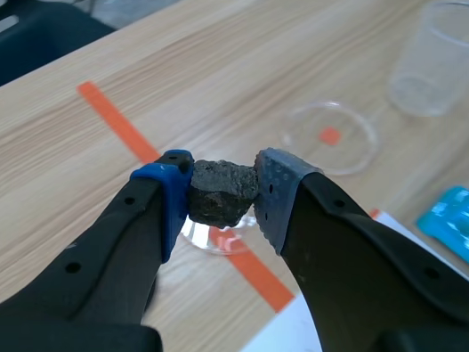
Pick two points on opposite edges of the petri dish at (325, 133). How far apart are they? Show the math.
Real size ≈ 9.5 cm
Edge pixels: (289, 112), (370, 160)
Size in the image = √((370 − 289)² + (160 − 112)²) = 94 px
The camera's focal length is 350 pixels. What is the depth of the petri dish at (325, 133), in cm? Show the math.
Depth = focal length × real size / size in the image = 350 × 9.5 / 94 = 35.4 cm
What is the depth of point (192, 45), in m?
0.456
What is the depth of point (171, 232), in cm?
12.3
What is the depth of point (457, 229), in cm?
28.4
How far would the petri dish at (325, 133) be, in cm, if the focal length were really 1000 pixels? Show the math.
Depth = focal length × real size / size in the image = 1000 × 9.5 / 94 = 101.1 cm
